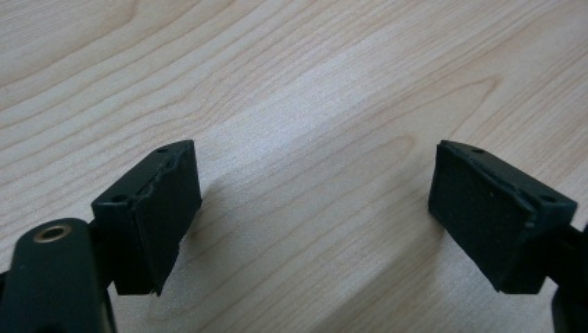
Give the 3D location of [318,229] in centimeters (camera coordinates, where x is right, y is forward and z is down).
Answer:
(0.8, 9.8, 2.0)

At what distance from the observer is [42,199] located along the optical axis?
0.335 feet

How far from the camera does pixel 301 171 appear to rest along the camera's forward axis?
10.6 centimetres

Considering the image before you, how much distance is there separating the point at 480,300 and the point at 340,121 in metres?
0.073

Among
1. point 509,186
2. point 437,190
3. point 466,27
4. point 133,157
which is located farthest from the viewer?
point 466,27

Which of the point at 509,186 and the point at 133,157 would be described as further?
the point at 133,157

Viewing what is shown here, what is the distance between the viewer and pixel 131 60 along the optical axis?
0.126 m

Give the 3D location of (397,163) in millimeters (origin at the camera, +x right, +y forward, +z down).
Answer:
(37, 108, -1)

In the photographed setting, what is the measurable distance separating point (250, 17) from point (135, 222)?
111mm

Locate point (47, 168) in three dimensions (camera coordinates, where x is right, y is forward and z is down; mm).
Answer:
(-88, 107, 1)

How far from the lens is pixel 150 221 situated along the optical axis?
66mm

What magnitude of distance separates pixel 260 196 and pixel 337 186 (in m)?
0.027

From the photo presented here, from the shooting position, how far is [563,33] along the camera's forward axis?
0.437 ft

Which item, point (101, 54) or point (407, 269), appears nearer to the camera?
point (407, 269)

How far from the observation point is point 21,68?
124 mm

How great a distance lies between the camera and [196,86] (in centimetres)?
12.1

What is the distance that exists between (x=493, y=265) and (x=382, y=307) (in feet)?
0.112

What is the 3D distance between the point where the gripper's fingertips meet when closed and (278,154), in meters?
0.011

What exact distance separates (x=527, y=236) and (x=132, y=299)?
102 mm

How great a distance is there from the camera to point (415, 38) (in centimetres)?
13.2

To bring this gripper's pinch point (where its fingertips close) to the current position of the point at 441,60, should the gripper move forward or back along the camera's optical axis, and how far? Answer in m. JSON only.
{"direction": "forward", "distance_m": 0.019}

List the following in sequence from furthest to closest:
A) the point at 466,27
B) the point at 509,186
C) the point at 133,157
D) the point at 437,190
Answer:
the point at 466,27, the point at 133,157, the point at 437,190, the point at 509,186

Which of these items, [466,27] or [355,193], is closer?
[355,193]

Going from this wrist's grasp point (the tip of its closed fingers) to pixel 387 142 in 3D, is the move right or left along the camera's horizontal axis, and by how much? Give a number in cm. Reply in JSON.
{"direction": "right", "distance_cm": 3.0}

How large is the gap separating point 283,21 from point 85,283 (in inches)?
4.93

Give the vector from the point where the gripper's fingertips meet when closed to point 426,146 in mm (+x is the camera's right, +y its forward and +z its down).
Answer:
(44, 3, -3)

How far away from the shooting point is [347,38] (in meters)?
0.132
